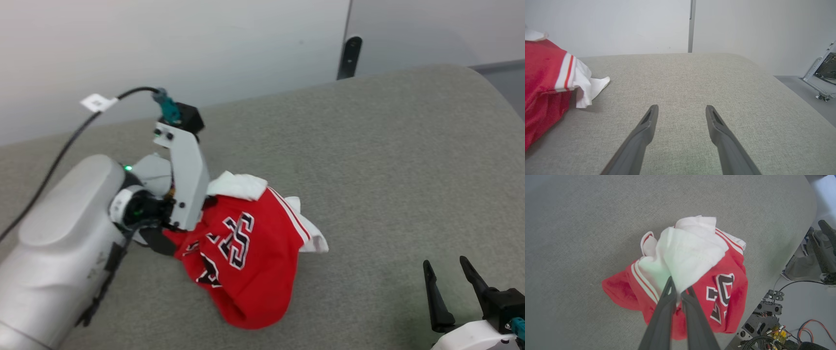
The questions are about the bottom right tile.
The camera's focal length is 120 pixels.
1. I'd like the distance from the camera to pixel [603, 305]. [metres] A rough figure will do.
Pixel [603, 305] sits about 0.20 m away.
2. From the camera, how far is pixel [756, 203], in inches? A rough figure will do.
Roughly 12 in.
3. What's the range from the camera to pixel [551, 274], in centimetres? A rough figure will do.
It's 19 cm away.
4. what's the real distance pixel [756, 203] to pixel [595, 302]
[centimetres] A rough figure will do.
It's about 43 cm.
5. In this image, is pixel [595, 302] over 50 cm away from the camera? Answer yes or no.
no
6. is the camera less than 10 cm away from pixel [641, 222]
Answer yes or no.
no
